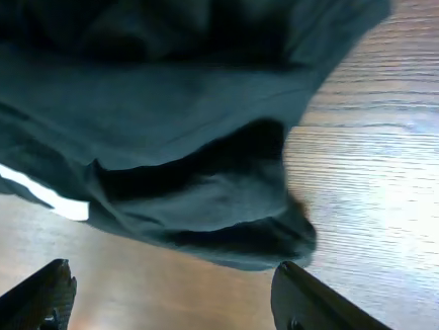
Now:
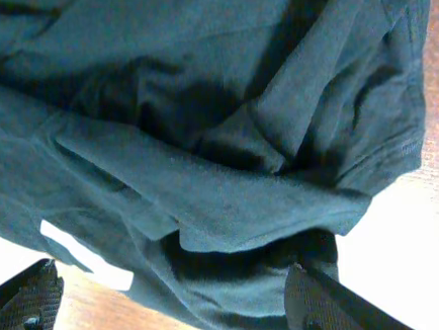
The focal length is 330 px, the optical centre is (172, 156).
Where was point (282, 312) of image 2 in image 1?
[230, 223]
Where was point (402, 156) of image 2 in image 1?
[361, 4]
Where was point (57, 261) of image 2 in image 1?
[32, 202]
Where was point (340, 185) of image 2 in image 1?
[290, 63]
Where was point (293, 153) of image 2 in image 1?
[201, 29]
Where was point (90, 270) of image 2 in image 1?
[51, 206]
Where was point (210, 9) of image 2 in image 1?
out of view
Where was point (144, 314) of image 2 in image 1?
[123, 241]
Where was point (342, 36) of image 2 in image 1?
out of view
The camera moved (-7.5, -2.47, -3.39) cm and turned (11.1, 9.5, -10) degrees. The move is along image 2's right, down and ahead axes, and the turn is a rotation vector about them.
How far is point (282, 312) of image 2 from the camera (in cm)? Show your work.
In image 1: (230, 223)
Lens distortion: small
Without the rotation = (230, 223) rotated by (-11.1, -9.5, 10) degrees = (158, 297)
Parallax in x = 158 - 282 = -124 px
Pixels from centre = 158 - 172 = -14 px
Depth = (focal length · move right - pixels from centre · move ahead) / parallax = (330 · (-7.5) - (-14) · (-3.39)) / (-124) = (-2475 - 47.46) / (-124) = -2522.46 / (-124) = 20.3 cm
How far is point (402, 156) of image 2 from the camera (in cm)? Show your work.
In image 1: (361, 4)
Lens distortion: small
Without the rotation = (361, 4) rotated by (-11.1, -9.5, 10) degrees = (301, 110)
Parallax in x = 301 - 402 = -101 px
Pixels from centre = 301 - 172 = 129 px
Depth = (focal length · move right - pixels from centre · move ahead) / parallax = (330 · (-7.5) - 129 · (-3.39)) / (-101) = (-2475 - (-437.31)) / (-101) = -2037.69 / (-101) = 20.2 cm
